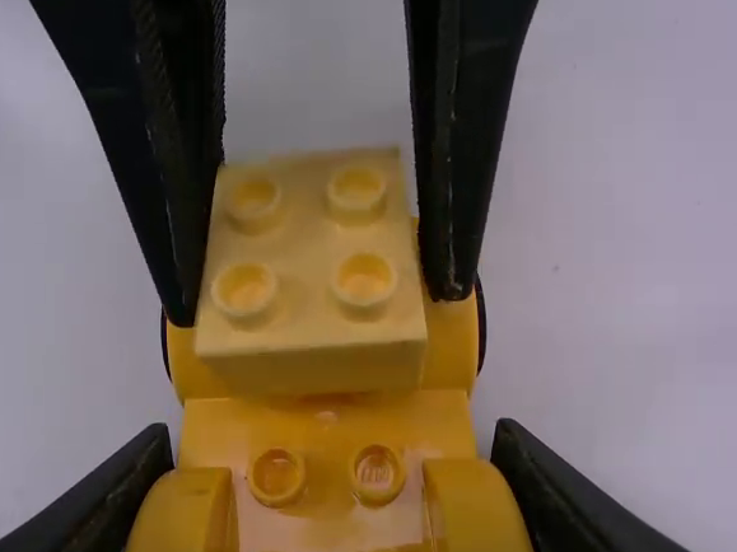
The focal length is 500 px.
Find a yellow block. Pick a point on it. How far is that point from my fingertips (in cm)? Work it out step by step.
Where the fingertips would meet: pixel (334, 452), depth: about 9.5 cm
Yellow block: pixel (183, 529), depth: about 6.8 cm
Ahead = object depth - fingertip depth = 6.8 - 9.5 = -2.7 cm
Right of the fingertips: about -2.1 cm
Down from the fingertips: about 0.1 cm
Total distance = sqrt(ahead^2 + right^2 + down^2) = sqrt((-2.7)^2 + (-2.1)^2 + 0.1^2) = 3.4 cm
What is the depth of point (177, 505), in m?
0.07
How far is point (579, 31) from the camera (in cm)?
18.6
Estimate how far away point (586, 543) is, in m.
0.06
